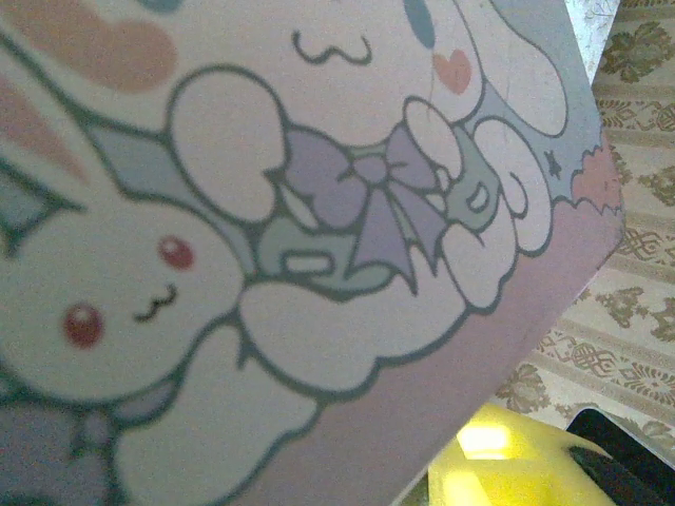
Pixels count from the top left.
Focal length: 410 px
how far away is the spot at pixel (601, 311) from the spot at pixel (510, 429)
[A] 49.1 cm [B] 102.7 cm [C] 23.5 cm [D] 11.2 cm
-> [A] 49.1 cm
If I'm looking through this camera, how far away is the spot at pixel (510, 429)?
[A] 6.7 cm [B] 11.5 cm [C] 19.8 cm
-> [A] 6.7 cm
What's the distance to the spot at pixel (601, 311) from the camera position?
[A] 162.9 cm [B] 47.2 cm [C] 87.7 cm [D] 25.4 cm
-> [B] 47.2 cm
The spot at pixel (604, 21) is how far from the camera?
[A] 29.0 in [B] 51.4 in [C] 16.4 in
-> [C] 16.4 in
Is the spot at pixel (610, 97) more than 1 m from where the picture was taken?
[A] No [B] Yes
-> [A] No
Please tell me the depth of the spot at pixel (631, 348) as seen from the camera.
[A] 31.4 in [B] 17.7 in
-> [B] 17.7 in
